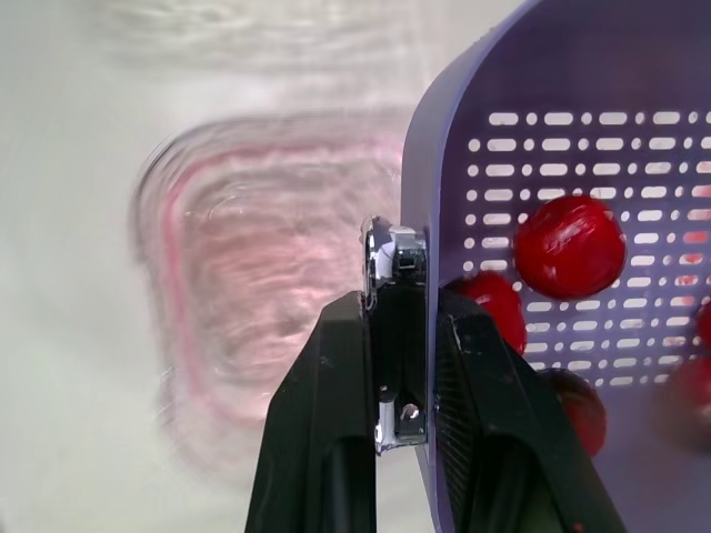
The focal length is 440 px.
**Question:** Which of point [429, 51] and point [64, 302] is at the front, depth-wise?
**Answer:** Point [64, 302] is closer to the camera.

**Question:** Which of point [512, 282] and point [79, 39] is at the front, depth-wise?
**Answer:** Point [512, 282] is closer to the camera.

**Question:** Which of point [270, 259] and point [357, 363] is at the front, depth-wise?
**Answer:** Point [357, 363] is closer to the camera.

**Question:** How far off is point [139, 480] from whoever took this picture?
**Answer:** Close to 23.0 cm.

